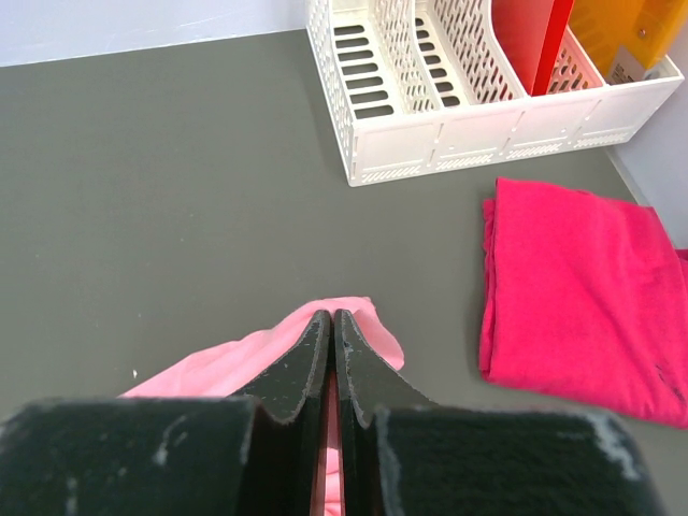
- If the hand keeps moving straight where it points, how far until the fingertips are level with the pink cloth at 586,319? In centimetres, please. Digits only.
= 10.5
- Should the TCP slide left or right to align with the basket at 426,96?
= right
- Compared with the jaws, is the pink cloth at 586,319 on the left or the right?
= right
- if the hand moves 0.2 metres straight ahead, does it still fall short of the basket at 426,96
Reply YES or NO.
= YES
